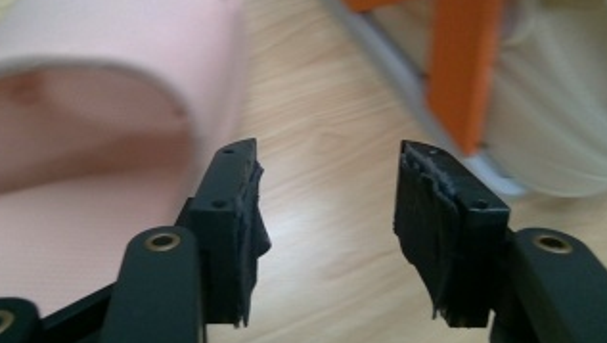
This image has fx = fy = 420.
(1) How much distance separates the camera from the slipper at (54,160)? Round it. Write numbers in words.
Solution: seventeen centimetres
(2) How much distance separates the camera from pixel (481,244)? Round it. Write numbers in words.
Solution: eight centimetres
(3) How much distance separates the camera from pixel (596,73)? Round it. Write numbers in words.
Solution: twenty-three centimetres
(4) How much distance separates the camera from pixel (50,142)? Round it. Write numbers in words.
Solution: seventeen centimetres
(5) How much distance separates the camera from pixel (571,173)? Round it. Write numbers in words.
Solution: twenty centimetres
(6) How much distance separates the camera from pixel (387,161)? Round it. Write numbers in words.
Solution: twenty-two centimetres
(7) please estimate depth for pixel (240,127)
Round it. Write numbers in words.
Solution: twenty-one centimetres
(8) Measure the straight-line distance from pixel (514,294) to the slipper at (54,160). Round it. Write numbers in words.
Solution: seventeen centimetres
